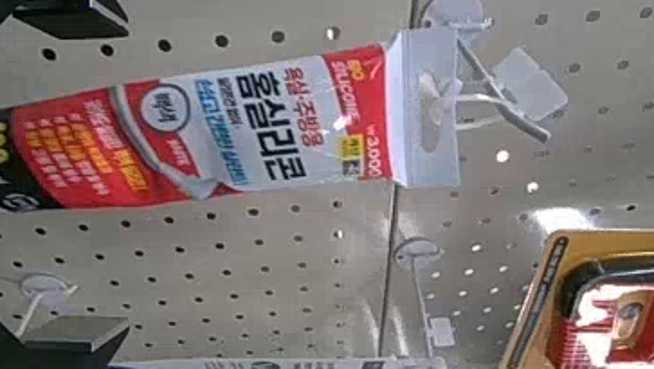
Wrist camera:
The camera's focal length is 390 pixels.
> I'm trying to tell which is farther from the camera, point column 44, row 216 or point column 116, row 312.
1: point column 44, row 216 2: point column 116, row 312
2
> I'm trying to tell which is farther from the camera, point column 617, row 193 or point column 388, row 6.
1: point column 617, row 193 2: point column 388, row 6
1
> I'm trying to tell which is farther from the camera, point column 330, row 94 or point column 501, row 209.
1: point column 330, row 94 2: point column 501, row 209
2
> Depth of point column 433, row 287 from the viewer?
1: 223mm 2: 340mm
2
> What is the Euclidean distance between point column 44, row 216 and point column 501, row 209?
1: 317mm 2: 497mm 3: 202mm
1
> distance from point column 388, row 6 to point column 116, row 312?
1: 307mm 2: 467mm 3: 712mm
1
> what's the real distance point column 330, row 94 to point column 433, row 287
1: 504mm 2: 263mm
2
